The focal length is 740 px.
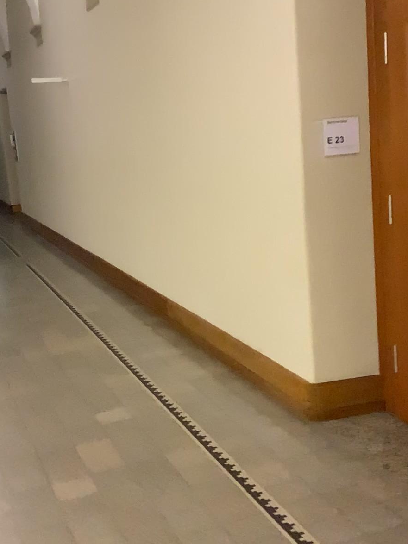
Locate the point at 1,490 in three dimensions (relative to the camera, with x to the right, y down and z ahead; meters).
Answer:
(-1.00, 1.08, 3.78)

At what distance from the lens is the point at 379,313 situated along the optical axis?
4.26m

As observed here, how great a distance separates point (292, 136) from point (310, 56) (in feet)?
1.43

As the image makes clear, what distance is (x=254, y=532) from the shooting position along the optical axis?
3.20 metres

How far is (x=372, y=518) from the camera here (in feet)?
10.5

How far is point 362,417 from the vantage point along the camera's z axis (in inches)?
169

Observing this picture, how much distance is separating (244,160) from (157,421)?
1.69 meters

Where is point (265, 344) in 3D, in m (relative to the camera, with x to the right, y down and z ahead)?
(0.40, 0.47, 4.76)

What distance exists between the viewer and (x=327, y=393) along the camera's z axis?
4.29 meters

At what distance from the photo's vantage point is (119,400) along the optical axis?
189 inches

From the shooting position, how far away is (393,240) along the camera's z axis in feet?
13.2

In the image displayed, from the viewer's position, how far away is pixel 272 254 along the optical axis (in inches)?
176

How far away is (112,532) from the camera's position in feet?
10.9

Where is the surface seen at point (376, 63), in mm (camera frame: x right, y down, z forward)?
(943, -1143, 3939)
